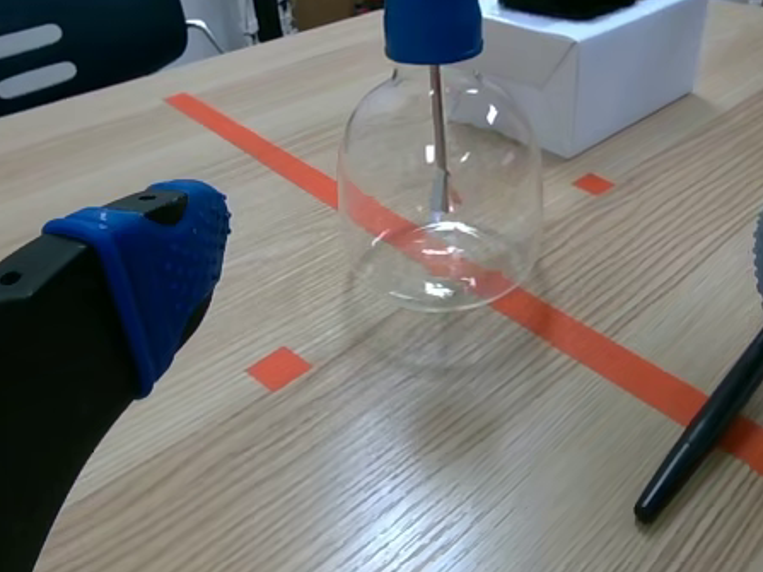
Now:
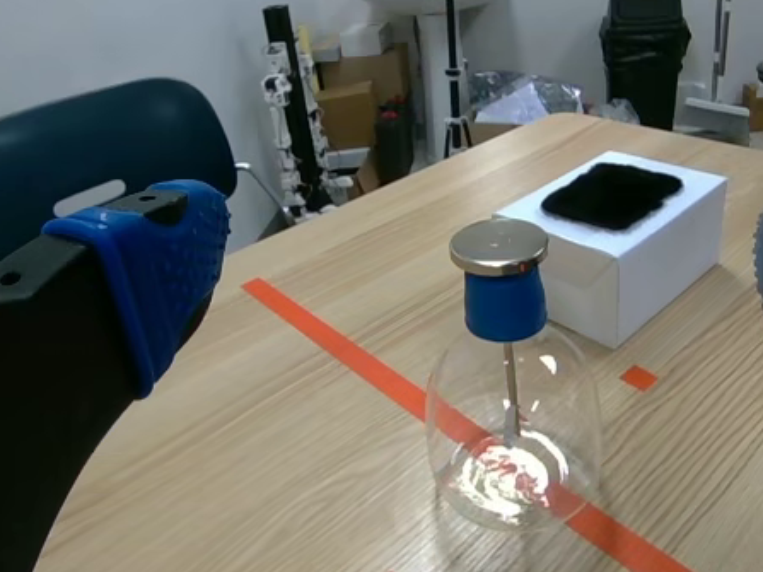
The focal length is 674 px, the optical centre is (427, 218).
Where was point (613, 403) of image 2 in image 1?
[561, 205]
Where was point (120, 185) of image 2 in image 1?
[56, 30]
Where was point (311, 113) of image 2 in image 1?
[281, 1]
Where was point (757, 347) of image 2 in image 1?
[725, 163]
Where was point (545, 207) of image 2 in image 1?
[503, 1]
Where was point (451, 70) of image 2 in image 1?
out of view
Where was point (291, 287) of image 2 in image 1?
[218, 101]
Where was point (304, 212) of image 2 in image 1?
hidden
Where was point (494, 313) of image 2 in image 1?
[417, 23]
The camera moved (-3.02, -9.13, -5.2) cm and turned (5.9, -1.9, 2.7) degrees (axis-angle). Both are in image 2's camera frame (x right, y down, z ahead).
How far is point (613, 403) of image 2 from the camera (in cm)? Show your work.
In image 1: (561, 205)
Lens distortion: small
Corrected for the turn = (561, 205) rotated by (-5.9, 1.9, -2.7) degrees = (586, 268)
Shift in y = 268 - 403 = -135 px
Pixels from centre = 268 - 218 = 50 px
Depth = (focal length * move down - pixels from centre * move ahead) / shift = (674 * (-9.13) - 50 * (-5.2)) / (-135) = (-6153.62 - (-260)) / (-135) = -5893.62 / (-135) = 43.7 cm
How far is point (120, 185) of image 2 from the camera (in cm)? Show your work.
In image 1: (56, 30)
Lens distortion: small
Corrected for the turn = (56, 30) rotated by (-5.9, 1.9, -2.7) degrees = (86, 122)
Shift in y = 122 - 185 = -63 px
Pixels from centre = 122 - 218 = -96 px
Depth = (focal length * move down - pixels from centre * move ahead) / shift = (674 * (-9.13) - (-96) * (-5.2)) / (-63) = (-6153.62 - 499.2) / (-63) = -6652.82 / (-63) = 105.6 cm
